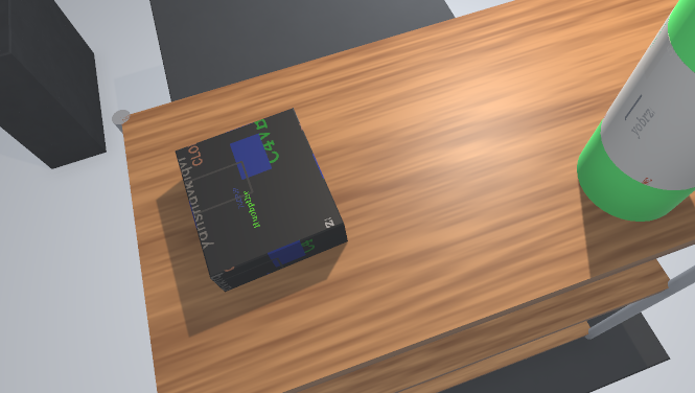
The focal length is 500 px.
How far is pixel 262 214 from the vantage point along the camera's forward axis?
0.275 metres

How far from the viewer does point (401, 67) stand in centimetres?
34.8

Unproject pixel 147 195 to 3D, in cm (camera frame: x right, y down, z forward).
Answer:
(-12.5, -0.1, 31.8)

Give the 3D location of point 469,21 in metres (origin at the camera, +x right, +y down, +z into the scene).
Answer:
(0.091, -0.130, 0.363)

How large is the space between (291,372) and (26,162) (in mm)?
1838

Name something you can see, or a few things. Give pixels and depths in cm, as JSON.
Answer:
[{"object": "box", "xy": [258, 200], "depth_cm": 27.9}]

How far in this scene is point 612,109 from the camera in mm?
253

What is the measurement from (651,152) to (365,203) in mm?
153

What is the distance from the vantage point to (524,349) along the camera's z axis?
68.9 centimetres

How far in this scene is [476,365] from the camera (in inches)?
26.96

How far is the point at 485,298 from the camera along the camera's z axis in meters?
0.273

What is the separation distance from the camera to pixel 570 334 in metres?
0.692

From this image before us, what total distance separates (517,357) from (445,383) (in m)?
0.105

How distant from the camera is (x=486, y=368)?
682 millimetres

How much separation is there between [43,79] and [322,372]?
1.503 metres
